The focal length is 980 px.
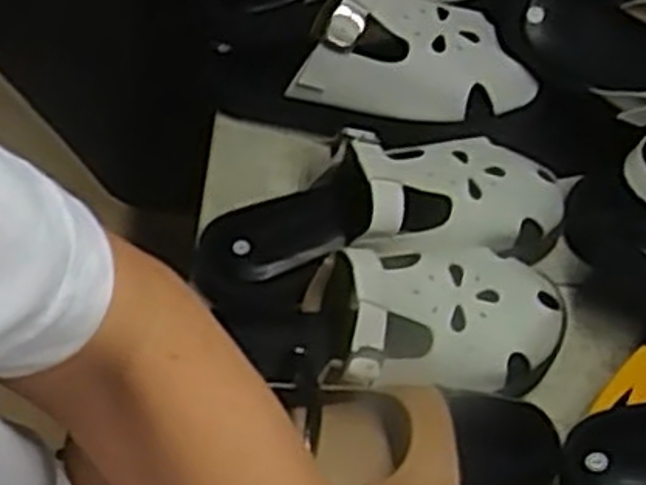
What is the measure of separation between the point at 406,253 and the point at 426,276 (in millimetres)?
27

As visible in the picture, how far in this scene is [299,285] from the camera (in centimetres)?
66.5

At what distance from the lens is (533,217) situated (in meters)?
0.674

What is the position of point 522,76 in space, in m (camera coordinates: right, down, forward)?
(0.147, -0.122, 0.729)

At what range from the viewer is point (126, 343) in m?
0.302

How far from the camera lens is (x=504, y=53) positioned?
730 mm

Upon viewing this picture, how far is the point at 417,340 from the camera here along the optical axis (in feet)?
1.952

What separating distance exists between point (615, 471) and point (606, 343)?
16.7 cm

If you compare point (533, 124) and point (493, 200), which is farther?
point (533, 124)

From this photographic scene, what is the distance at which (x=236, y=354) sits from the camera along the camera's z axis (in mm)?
325

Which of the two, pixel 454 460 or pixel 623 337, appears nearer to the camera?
pixel 454 460

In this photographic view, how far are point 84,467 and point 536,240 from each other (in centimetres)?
36.4

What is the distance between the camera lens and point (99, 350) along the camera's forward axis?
30.5cm

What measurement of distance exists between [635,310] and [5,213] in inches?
21.59

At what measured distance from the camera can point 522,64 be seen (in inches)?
28.86

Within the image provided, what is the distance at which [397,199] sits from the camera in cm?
63.4

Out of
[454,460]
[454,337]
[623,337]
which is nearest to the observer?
[454,460]

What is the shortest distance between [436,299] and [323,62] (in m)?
0.202

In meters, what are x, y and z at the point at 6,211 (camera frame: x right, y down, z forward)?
(-0.082, -0.008, 0.253)

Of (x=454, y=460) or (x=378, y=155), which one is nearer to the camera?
(x=454, y=460)

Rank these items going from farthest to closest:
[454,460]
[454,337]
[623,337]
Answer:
1. [623,337]
2. [454,337]
3. [454,460]

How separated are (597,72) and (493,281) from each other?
0.211 m

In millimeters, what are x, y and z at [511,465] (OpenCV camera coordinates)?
(105, 124, 545)
